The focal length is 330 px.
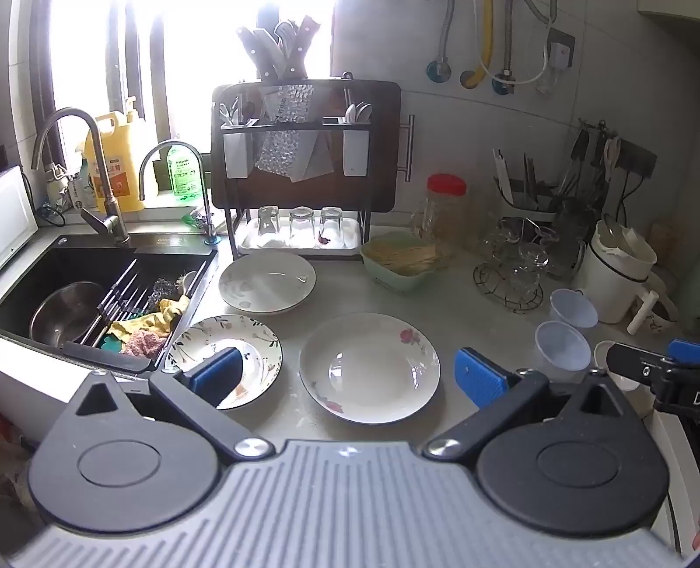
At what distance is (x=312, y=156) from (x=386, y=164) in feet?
0.592

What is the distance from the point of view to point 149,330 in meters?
0.570

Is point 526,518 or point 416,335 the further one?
point 416,335

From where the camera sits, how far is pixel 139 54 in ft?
2.098

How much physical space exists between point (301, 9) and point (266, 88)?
29.1cm

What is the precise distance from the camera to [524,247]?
54.7 cm

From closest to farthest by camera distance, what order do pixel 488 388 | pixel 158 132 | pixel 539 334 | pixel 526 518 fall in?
pixel 526 518
pixel 488 388
pixel 539 334
pixel 158 132

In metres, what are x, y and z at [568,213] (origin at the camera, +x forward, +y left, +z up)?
(0.652, -0.531, 0.146)

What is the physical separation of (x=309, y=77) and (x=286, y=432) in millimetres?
566

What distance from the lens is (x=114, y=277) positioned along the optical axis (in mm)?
768

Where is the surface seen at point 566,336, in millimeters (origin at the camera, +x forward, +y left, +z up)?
(505, -406, -115)

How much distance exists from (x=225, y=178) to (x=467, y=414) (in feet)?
1.939

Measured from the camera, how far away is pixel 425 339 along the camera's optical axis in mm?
495

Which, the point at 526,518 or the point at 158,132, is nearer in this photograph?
the point at 526,518

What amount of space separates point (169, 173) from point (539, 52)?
1016 millimetres

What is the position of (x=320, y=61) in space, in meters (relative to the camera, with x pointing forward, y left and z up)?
(0.626, 0.064, 0.481)

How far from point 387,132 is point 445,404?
21.50 inches

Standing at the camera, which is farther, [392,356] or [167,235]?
[167,235]

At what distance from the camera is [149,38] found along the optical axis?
618 millimetres

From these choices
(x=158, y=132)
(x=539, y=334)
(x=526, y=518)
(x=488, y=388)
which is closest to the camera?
(x=526, y=518)

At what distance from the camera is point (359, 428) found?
1.325 feet

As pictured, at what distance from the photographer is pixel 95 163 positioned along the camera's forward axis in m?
0.685

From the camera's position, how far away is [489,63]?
54.0cm
